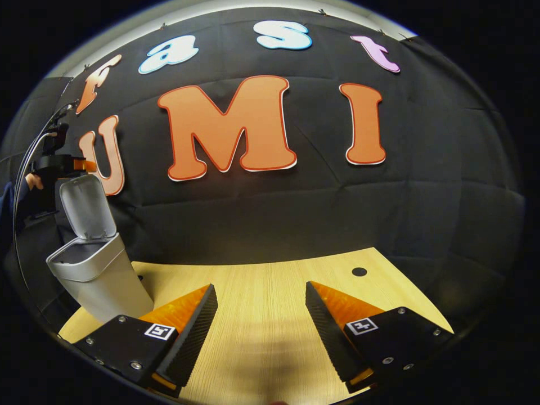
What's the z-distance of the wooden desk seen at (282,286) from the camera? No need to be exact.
60 cm.
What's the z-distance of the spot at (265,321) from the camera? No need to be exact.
44 cm.
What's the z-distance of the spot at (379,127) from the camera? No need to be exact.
54 cm.
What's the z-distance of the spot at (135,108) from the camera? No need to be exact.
41 cm.
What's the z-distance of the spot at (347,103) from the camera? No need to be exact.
50 cm.
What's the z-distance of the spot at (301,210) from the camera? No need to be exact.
63 cm.
